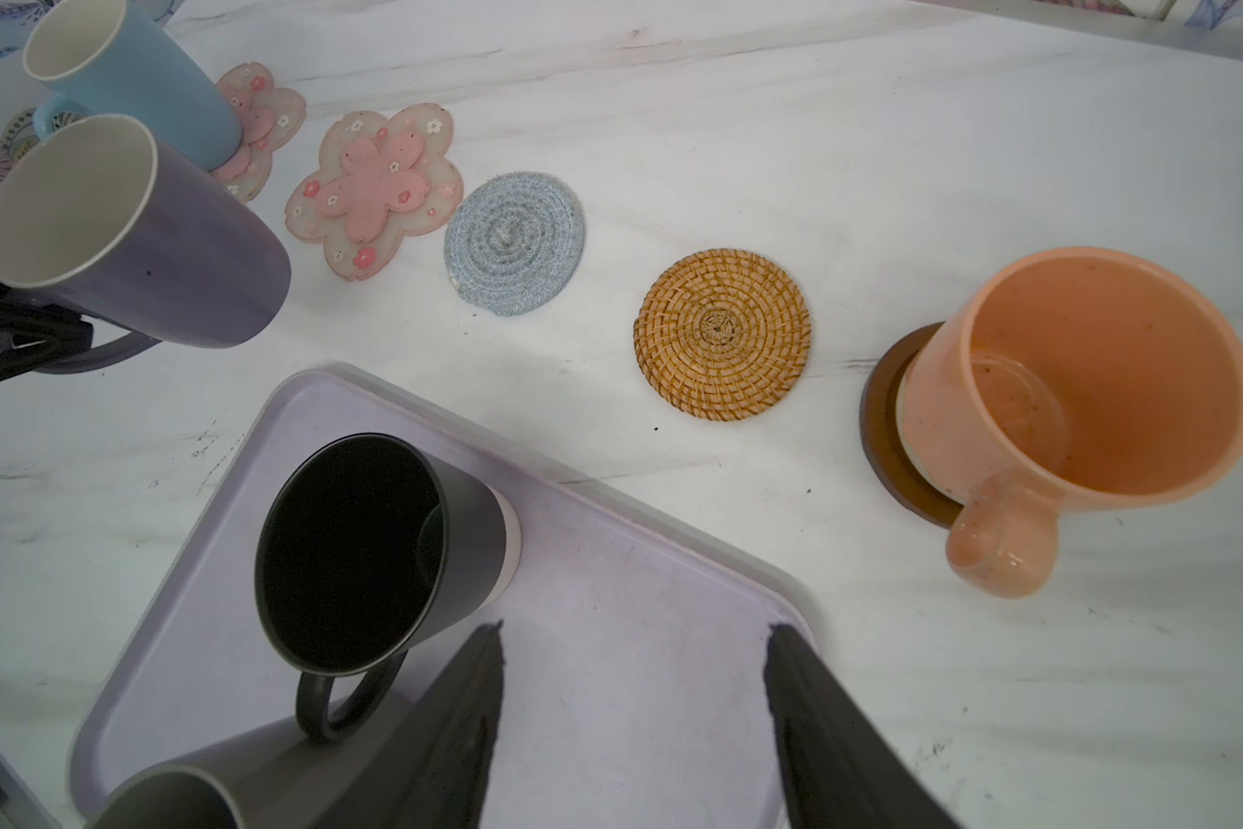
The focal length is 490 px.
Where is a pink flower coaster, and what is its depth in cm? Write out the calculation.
Location: (382, 192)
Edges: (300, 238), (452, 127)
Apparent size = √((452 − 300)² + (238 − 127)²) = 188 px
Physical size ≈ 14.8 cm
Distance from the camera = focal length × physical size / apparent size = 490 × 14.8 / 188 = 38.6 cm
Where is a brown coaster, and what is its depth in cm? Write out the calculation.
Location: (724, 317)
Edges: (669, 400), (779, 266)
Apparent size = √((779 − 669)² + (400 − 266)²) = 173 px
Physical size ≈ 10.6 cm
Distance from the camera = focal length × physical size / apparent size = 490 × 10.6 / 173 = 30.0 cm
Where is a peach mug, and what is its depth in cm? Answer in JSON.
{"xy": [1075, 396], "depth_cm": 23.7}
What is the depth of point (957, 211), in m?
0.308
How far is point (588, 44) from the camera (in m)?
0.404
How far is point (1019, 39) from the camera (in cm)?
33.5
